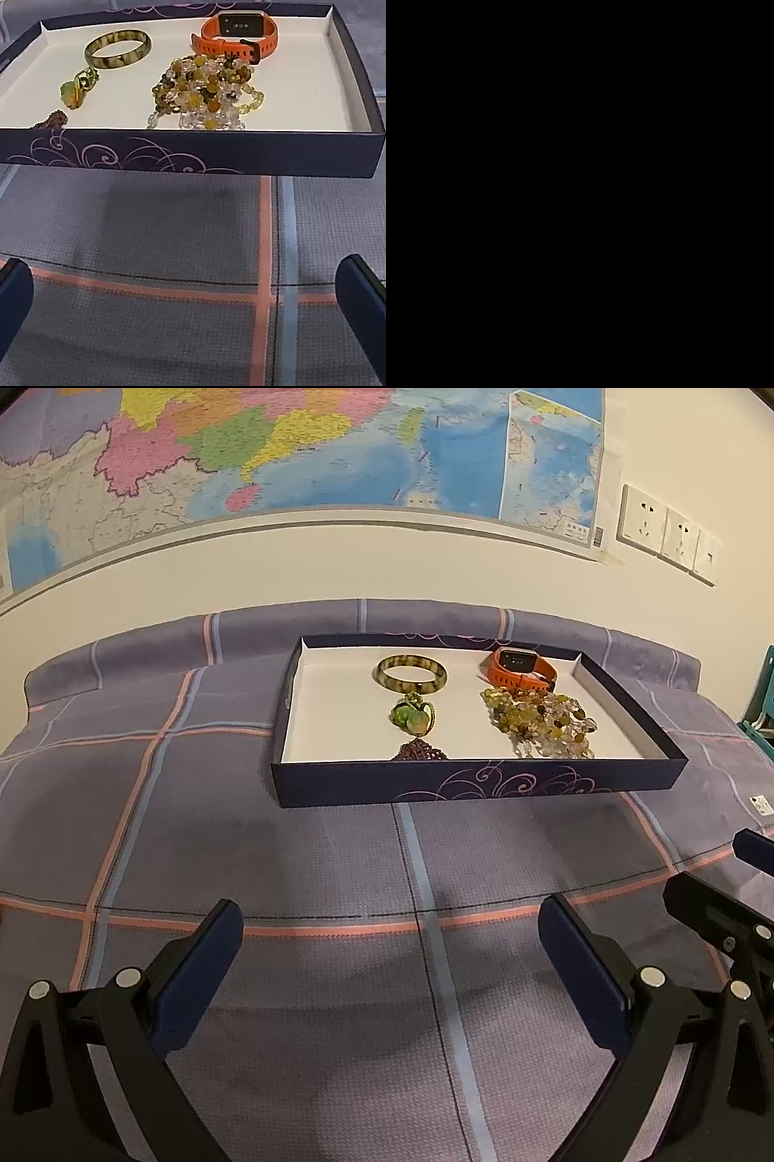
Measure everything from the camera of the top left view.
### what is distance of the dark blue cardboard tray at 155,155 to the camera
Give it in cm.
Close to 20.6 centimetres.

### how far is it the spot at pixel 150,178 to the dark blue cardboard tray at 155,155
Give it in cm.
Roughly 1.5 centimetres in a straight line.

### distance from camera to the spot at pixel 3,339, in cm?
8.8 centimetres, roughly.

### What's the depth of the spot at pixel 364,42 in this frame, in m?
Maybe 0.295 metres.

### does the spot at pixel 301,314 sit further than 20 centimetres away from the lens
nope

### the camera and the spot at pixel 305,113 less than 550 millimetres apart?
yep

